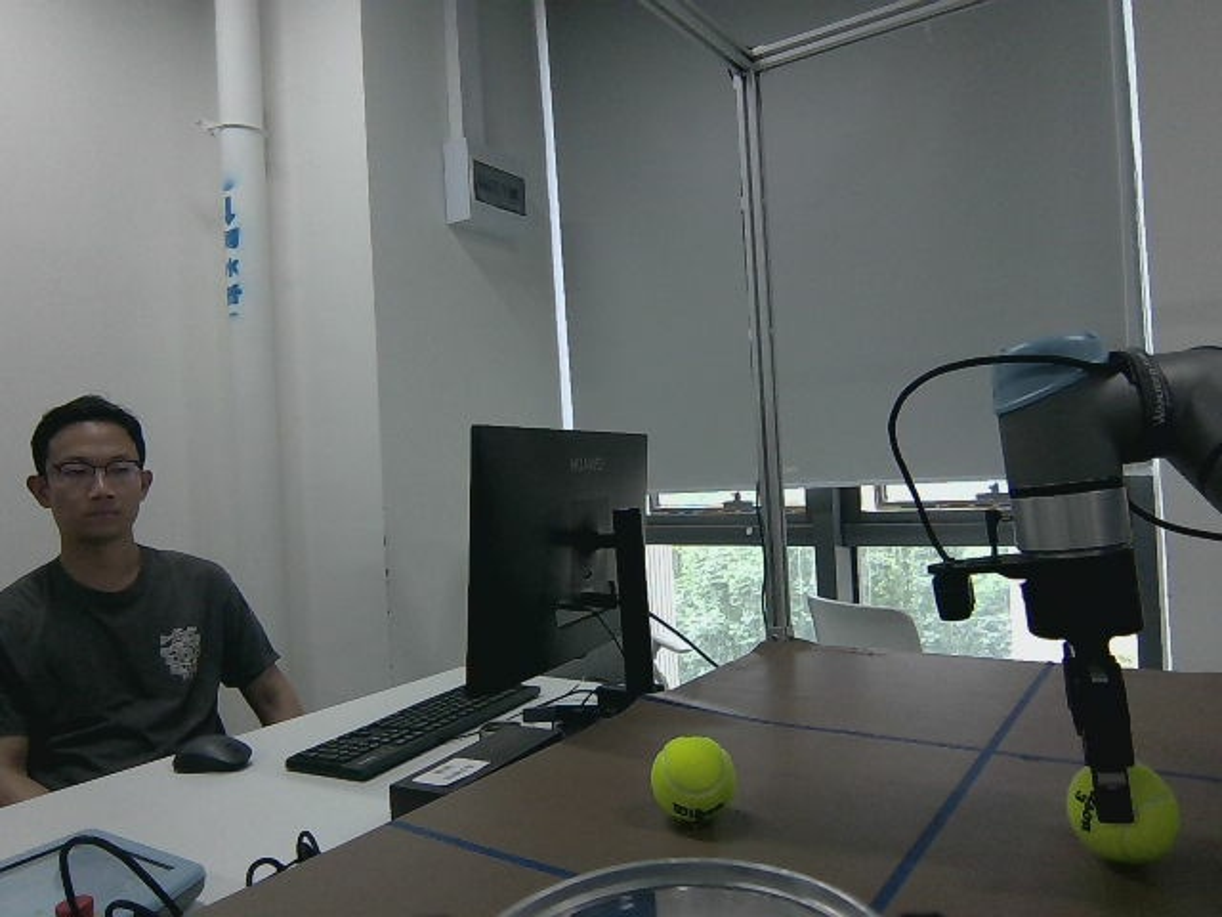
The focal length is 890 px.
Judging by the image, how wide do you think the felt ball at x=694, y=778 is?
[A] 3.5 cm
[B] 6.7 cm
B
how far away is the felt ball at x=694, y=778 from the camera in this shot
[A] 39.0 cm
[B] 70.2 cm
B
